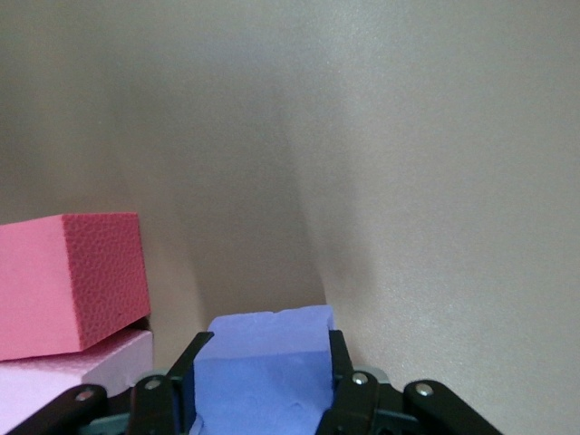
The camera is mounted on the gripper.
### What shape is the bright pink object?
It is a box-like block with flat faces and straight edges.

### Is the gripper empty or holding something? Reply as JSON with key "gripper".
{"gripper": "holding something"}

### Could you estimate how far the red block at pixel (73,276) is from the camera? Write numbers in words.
Fifteen centimetres

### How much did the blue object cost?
Can't tell from the photo.

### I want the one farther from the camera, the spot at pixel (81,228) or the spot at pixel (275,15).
The spot at pixel (275,15)

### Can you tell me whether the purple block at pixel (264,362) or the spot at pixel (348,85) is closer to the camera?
The purple block at pixel (264,362)

